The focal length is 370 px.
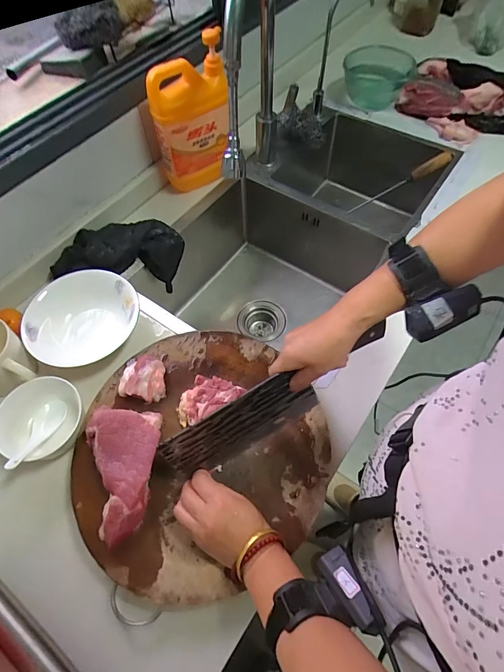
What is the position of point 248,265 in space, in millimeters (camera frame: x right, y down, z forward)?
(-8, -183, 967)

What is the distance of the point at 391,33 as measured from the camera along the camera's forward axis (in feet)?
3.997

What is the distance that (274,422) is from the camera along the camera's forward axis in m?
0.478

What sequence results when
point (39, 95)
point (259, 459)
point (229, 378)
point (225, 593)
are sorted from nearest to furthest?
point (225, 593), point (259, 459), point (229, 378), point (39, 95)

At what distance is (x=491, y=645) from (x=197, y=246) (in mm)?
982

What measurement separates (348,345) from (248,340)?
0.204 meters

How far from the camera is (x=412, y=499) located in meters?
0.278

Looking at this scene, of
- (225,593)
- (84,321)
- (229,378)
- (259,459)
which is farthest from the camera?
(84,321)

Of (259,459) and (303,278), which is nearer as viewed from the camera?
(259,459)

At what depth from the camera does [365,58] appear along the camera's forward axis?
930 millimetres

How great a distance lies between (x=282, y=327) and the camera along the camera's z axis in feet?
2.841

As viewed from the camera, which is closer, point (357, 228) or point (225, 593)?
point (225, 593)

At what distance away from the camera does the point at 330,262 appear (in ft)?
2.897

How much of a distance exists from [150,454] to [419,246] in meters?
0.387

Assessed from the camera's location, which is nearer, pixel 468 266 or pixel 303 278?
pixel 468 266

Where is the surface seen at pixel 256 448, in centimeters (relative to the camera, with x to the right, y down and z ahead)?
(0.6, 14.7, 48.3)

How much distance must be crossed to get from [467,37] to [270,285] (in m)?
1.231

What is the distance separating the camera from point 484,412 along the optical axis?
24.7 centimetres

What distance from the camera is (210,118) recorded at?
72.0cm

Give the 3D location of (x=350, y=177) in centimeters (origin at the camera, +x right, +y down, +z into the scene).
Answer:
(27.4, -44.3, 103.5)

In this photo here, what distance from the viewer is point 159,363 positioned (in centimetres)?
52.8

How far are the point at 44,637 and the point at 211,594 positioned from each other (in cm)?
19.0

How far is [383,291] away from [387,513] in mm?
208
